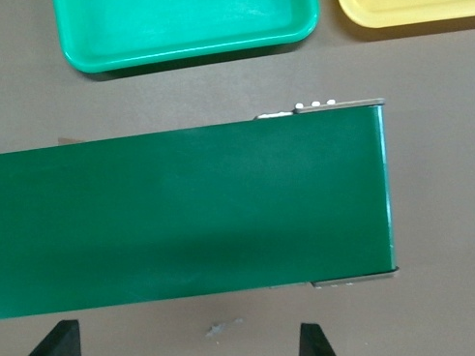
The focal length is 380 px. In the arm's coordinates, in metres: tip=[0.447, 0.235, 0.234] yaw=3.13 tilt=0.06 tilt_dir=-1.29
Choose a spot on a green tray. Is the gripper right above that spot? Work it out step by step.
Green tray: pixel (126, 14)
Where the gripper would land: (207, 251)
Offset right in the picture ≈ -0.083 m
Offset up in the picture ≈ 0.232 m
Picture right, in the arm's axes = (cos(yaw), sin(yaw)) = (cos(3.13), sin(3.13)) = (-1.000, 0.012)
Picture up, in the arm's axes = (-sin(yaw), cos(yaw)) = (-0.012, -1.000)
Move = offset right * picture right + offset up * picture up = -0.083 * (-1.000, 0.012) + 0.232 * (-0.012, -1.000) = (0.080, -0.233) m
New position = tip + move = (0.447, 0.235) + (0.080, -0.233) = (0.527, 0.002) m
Distance to move = sqrt(0.080^2 + (-0.233)^2) = 0.246 m
Lined up (within 0.02 m)? 0.246 >= 0.02, so no
